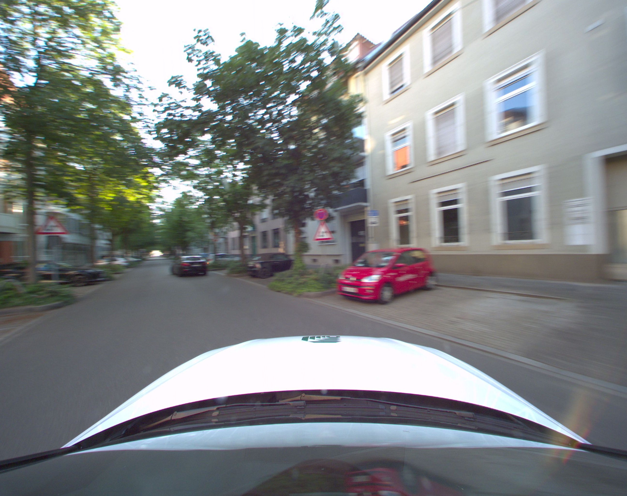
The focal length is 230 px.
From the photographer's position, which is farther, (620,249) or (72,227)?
(72,227)

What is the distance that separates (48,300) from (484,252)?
1576cm

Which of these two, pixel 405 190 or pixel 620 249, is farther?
pixel 405 190

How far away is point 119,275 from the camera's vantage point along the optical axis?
2056 cm

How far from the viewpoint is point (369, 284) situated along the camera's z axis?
20.4 ft

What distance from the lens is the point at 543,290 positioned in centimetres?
649

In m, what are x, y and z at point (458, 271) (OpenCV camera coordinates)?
(6.06, 1.05, 10.10)

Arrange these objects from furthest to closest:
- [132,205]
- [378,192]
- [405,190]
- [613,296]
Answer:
1. [132,205]
2. [378,192]
3. [405,190]
4. [613,296]

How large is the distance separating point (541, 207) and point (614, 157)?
2085 millimetres

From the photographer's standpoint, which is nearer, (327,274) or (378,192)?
(327,274)

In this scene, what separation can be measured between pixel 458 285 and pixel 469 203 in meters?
3.82

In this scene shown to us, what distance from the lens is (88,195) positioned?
16.1 m

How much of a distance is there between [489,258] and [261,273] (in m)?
10.8

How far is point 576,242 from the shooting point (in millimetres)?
7271

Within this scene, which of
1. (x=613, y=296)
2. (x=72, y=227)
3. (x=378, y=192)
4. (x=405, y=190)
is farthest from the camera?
(x=72, y=227)

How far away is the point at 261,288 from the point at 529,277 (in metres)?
9.96

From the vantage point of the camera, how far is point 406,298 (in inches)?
268

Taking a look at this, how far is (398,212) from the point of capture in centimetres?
1505

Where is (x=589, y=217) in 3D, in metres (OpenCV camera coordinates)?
(8.15, -0.87, 7.05)

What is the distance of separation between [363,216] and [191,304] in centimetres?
1118

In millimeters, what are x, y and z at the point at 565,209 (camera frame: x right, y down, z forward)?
(7869, -1172, 7443)

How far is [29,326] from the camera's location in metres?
5.83

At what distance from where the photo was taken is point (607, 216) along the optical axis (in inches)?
282
